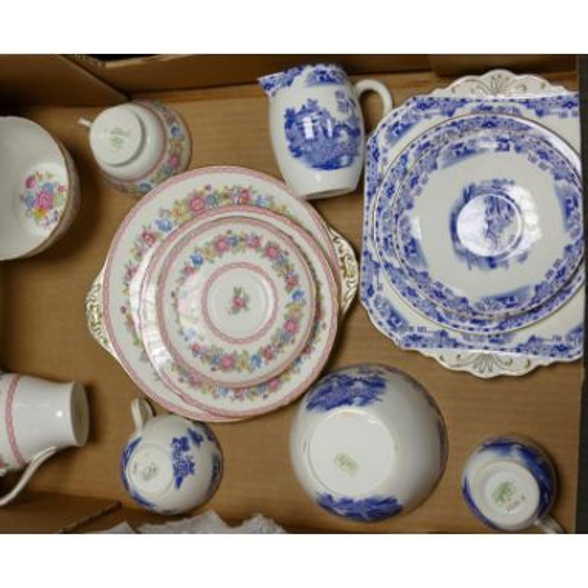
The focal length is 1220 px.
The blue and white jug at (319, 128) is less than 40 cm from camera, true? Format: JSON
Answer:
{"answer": false}
